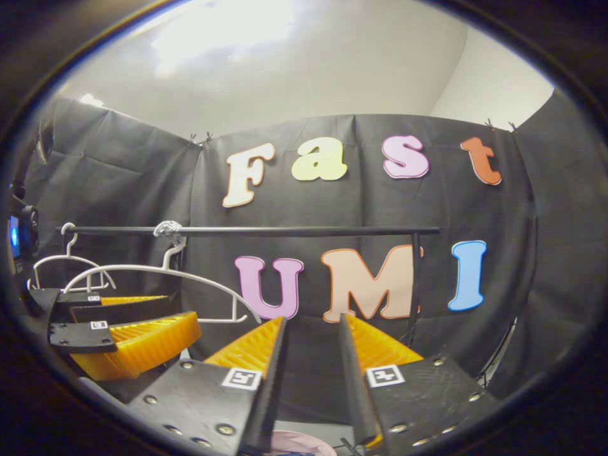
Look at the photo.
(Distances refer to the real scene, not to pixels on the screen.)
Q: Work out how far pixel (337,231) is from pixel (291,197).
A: 49.1cm
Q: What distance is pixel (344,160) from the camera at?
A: 77.7cm
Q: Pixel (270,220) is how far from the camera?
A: 79.7cm
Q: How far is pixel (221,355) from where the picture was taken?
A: 8.3cm
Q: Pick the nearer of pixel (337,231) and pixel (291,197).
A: pixel (337,231)
